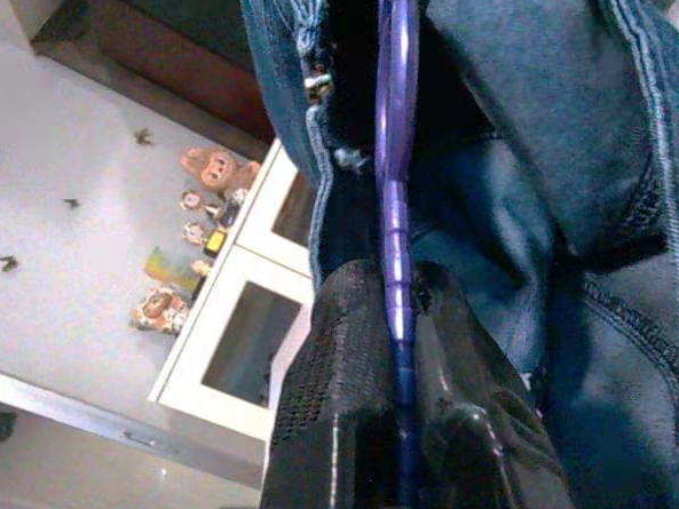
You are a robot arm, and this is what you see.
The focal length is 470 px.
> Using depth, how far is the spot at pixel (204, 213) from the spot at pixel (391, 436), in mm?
About 1326 millimeters.
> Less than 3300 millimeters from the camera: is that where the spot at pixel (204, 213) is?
Yes
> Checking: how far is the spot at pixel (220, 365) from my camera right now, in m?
Its depth is about 0.968 meters.
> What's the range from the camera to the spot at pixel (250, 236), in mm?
It's 1007 millimeters away.
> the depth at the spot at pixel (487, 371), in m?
About 0.065 meters from the camera.
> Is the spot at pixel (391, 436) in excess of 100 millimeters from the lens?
No
